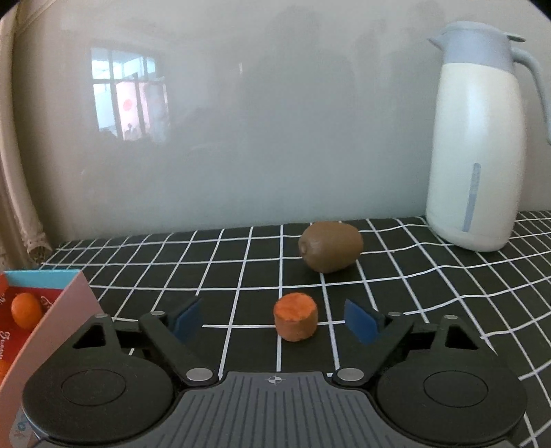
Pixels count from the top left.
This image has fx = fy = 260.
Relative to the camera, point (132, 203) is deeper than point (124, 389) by 13 inches.
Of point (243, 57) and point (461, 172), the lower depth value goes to point (461, 172).
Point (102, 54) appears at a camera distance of 10 inches.
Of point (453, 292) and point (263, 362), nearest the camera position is point (263, 362).
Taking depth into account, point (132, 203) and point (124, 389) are 15 inches apart.
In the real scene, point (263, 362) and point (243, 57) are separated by 13 inches, point to point.
